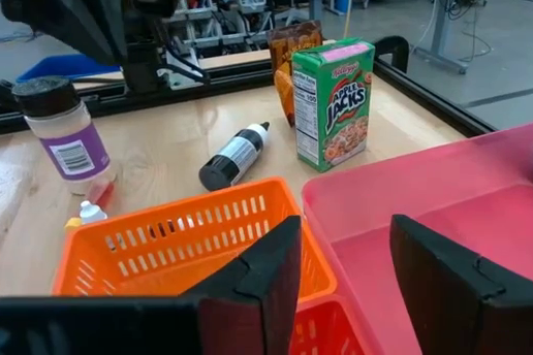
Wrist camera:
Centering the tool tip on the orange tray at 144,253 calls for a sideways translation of 13.9 cm left.
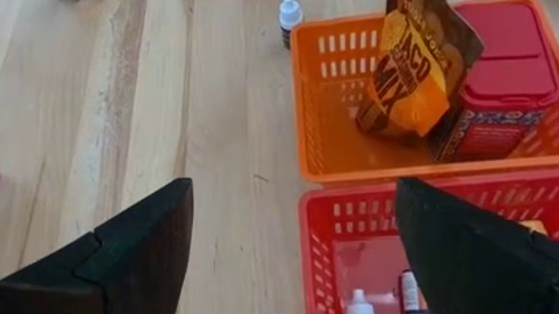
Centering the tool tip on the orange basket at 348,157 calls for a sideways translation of 5.4 cm right.
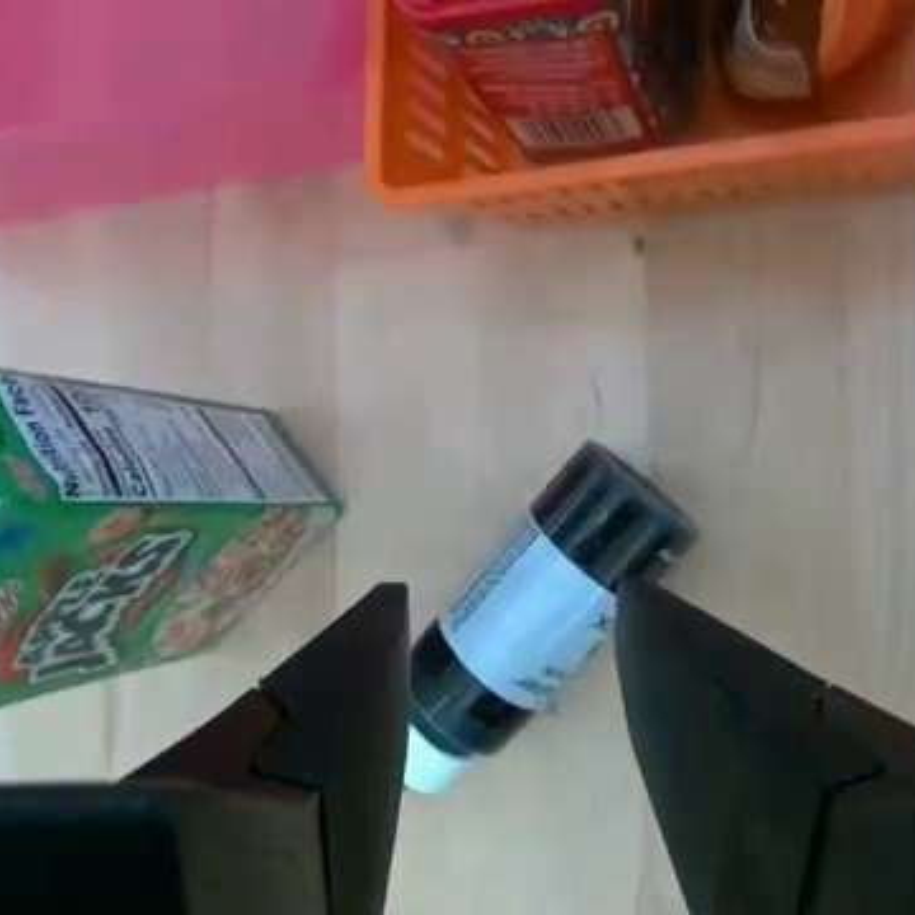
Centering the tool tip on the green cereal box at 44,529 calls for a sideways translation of 8.5 cm left.
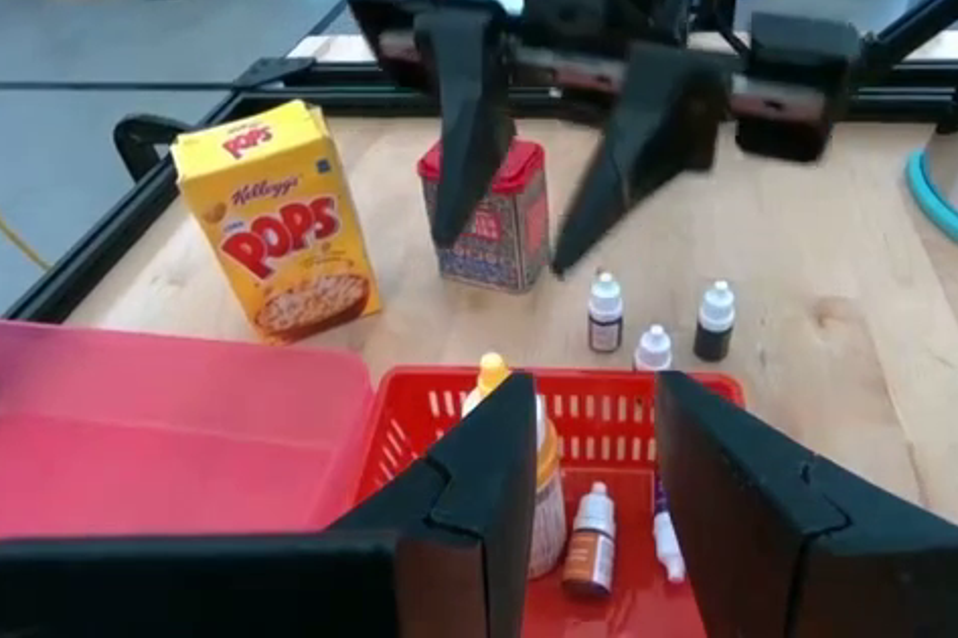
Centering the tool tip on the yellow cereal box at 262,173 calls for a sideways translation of 13.8 cm left.
